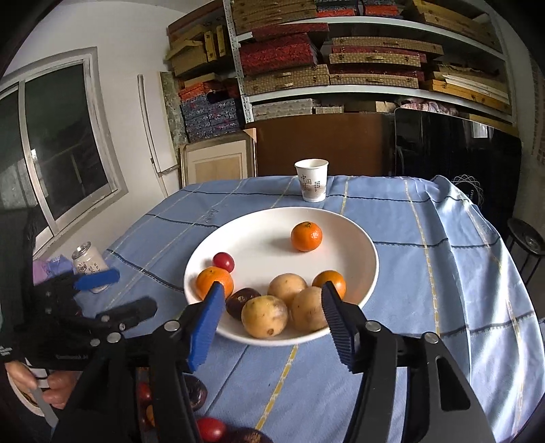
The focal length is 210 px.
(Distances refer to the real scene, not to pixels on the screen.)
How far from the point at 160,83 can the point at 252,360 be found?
179.7 cm

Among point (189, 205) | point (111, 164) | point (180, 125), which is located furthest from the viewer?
point (180, 125)

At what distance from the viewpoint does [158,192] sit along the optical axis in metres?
1.41

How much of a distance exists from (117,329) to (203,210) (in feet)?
1.43

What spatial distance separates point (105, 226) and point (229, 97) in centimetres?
129.1

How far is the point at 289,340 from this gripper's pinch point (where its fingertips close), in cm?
7.1

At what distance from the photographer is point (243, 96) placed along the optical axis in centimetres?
115.6

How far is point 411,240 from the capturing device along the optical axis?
0.967ft

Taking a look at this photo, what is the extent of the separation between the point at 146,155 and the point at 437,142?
1.85m

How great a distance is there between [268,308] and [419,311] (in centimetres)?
17.9

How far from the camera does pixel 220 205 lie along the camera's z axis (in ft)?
1.70

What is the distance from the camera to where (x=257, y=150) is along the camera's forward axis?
130.6 centimetres

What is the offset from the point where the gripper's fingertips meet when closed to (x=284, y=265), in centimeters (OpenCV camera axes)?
(1.4, 1.1, 16.7)

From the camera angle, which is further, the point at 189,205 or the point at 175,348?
the point at 189,205

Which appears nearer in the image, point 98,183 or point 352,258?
point 352,258

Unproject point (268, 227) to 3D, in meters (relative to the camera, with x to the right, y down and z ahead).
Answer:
(-0.010, -0.008, 0.364)

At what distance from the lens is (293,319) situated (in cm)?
19.1

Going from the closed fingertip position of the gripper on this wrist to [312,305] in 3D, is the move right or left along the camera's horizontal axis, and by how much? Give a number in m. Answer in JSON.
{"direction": "right", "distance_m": 0.033}

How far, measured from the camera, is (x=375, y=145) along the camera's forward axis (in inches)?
40.42

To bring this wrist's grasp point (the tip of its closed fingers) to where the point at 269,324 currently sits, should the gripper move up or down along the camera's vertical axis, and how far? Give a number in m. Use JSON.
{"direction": "down", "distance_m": 0.047}

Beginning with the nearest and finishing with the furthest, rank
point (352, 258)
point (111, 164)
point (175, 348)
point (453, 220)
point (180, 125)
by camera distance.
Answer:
point (175, 348) → point (352, 258) → point (453, 220) → point (111, 164) → point (180, 125)

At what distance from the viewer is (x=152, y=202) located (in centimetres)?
136.2

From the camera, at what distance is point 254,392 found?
0.514 ft

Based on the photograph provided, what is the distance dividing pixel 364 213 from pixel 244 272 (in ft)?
0.84

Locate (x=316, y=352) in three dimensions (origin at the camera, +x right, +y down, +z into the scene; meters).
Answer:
(0.043, 0.122, 0.185)

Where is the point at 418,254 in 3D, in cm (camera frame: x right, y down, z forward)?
(22.2, 3.4, 26.7)

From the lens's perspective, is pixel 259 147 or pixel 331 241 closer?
pixel 331 241
